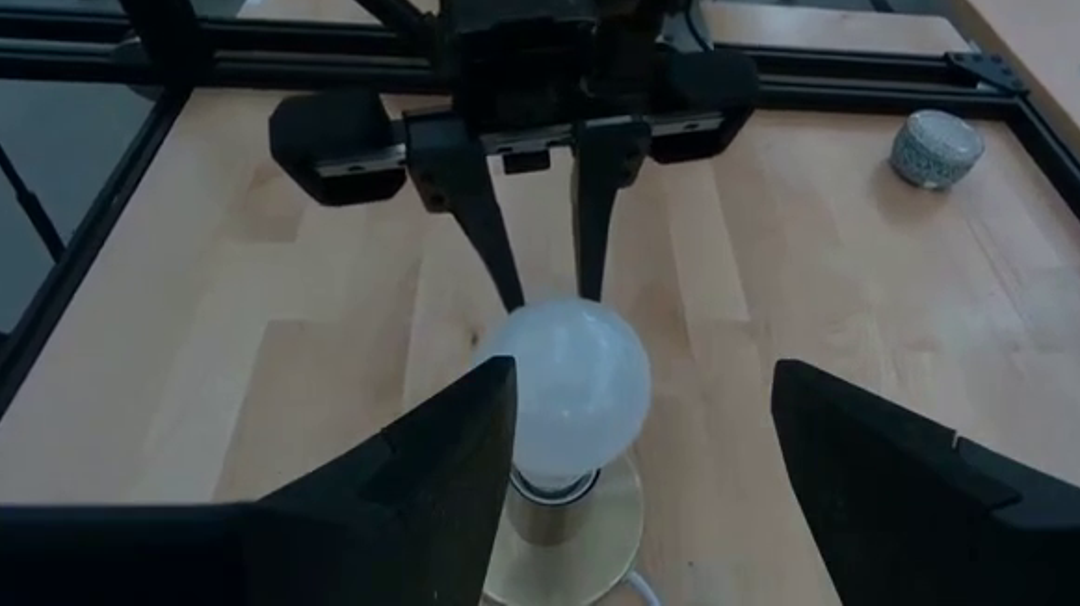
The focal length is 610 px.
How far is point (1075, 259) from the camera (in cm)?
46.4
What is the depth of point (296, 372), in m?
0.352
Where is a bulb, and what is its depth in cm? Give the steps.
Location: (577, 352)
Opposite edges: (543, 302), (600, 465)
Apparent size = sqrt((600 - 543)**2 + (465 - 302)**2) = 173 px
Actual size ~ 5.7 cm
Distance = focal length * actual size / apparent size = 610 * 5.7 / 173 = 20.1 cm
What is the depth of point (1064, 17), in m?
0.718
